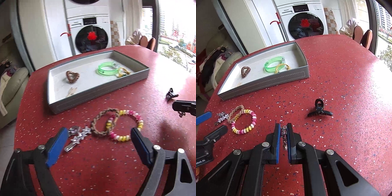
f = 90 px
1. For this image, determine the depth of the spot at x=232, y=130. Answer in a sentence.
The spot at x=232, y=130 sits 16.7 centimetres from the camera.
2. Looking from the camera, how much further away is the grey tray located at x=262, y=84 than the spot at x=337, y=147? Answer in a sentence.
Behind the spot at x=337, y=147, at a greater camera distance, sits the grey tray located at x=262, y=84, by 10.5 centimetres.
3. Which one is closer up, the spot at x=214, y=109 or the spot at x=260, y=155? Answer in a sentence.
When the spot at x=214, y=109 and the spot at x=260, y=155 are compared by distance to the camera, the closer is the spot at x=260, y=155.
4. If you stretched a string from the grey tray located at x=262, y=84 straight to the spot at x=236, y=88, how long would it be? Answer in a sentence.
distance from the grey tray located at x=262, y=84 to the spot at x=236, y=88 is roughly 8.0 centimetres
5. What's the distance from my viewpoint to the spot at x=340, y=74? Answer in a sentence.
In camera coordinates, the spot at x=340, y=74 has a depth of 21.4 centimetres.
